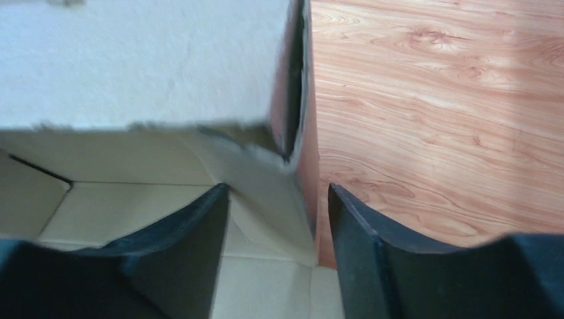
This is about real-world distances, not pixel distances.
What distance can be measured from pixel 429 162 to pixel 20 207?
1.158 ft

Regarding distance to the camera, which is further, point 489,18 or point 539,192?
point 489,18

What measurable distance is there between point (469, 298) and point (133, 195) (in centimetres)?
28.0

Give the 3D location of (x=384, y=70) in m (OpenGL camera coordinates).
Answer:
(0.108, 0.090, -0.290)

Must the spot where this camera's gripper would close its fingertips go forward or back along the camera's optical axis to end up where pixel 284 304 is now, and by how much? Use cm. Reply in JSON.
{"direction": "forward", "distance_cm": 6.6}

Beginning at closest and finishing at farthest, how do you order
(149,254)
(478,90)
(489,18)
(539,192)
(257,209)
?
(149,254) → (257,209) → (539,192) → (478,90) → (489,18)

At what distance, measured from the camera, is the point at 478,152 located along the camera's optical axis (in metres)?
0.24

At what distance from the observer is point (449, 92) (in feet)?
0.89

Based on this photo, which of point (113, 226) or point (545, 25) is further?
point (545, 25)

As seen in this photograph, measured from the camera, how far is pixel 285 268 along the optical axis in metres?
0.23

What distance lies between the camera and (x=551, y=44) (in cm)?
27.5

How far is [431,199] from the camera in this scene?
233mm

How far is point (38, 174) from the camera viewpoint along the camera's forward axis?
24.5 cm

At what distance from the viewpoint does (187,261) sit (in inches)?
3.32

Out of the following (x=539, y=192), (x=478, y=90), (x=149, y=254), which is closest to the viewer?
(x=149, y=254)

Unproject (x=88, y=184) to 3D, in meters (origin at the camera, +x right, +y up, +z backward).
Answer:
(-0.186, -0.026, -0.276)

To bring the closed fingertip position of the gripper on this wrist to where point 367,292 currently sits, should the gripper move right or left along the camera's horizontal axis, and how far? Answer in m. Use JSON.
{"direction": "right", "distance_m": 0.032}

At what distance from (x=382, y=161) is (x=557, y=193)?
0.438 feet

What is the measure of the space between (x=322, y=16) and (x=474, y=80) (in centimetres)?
17.4

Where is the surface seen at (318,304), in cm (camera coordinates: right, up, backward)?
(2.9, -11.0, -21.3)

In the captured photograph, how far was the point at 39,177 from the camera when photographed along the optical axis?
246mm

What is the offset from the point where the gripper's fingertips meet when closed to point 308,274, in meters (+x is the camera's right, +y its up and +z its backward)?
(0.029, -0.073, -0.073)

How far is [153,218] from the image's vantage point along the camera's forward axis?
25.6 cm

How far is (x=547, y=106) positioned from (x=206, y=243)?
1.026 feet

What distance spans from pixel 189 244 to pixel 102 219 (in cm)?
22.3

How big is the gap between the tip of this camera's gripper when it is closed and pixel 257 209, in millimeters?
15

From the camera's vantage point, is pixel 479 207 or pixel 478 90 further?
pixel 478 90
